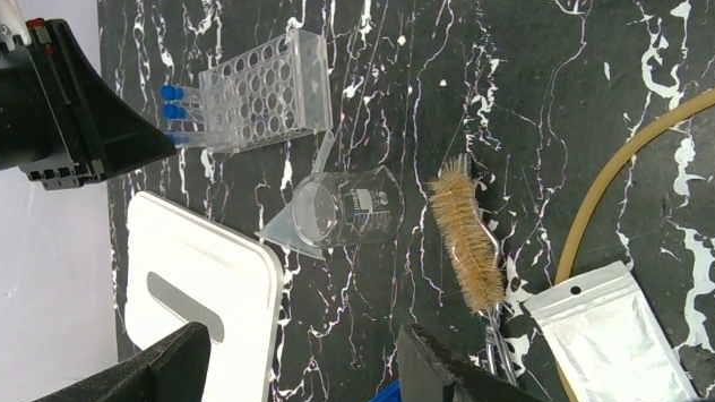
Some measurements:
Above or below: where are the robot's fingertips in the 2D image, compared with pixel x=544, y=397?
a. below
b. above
b.
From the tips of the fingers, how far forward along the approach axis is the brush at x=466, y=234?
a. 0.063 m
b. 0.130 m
b.
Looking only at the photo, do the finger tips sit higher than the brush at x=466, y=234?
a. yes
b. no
b.
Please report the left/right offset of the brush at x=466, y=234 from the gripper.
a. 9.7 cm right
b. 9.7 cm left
a.
